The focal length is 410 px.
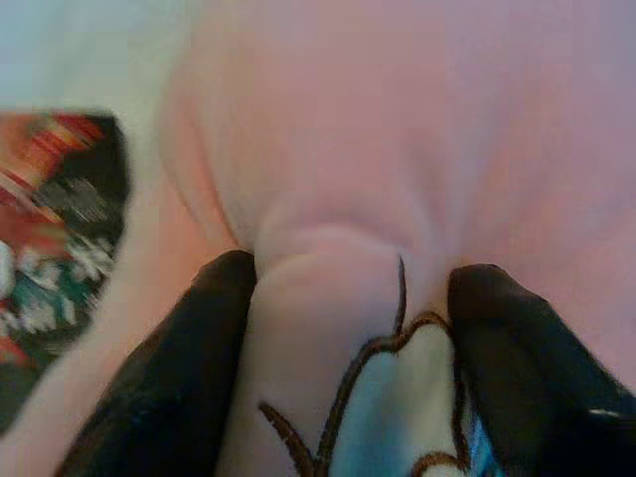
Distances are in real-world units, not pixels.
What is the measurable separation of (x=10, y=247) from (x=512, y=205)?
0.180 m

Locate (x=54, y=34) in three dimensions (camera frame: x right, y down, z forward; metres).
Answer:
(-0.143, -0.109, 0.213)

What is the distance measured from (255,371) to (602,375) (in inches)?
2.16

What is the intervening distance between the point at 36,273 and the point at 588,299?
186mm

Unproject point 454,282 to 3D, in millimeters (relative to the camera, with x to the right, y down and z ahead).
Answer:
(28, 9, 85)

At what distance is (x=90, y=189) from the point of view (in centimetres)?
16.8

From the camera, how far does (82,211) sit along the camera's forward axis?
164mm

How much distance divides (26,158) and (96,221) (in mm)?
48

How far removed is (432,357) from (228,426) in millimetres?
41

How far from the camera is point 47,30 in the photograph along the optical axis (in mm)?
213

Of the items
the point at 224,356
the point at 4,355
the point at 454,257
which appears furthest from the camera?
the point at 4,355

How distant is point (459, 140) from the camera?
0.293ft

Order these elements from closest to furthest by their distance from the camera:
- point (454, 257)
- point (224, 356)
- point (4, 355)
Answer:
1. point (224, 356)
2. point (454, 257)
3. point (4, 355)

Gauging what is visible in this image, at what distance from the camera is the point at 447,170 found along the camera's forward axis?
8.8cm

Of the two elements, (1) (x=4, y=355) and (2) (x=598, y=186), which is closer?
(2) (x=598, y=186)

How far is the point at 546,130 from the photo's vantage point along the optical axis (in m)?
0.096

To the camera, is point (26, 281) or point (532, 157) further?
point (26, 281)

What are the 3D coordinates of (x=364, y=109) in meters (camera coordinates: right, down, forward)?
(0.009, -0.027, 0.085)

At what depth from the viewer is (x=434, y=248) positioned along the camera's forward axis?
8.7cm

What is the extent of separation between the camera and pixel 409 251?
0.274 feet

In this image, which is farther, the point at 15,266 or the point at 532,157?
the point at 15,266

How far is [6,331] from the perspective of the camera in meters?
0.148

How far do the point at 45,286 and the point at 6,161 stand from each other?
0.061m
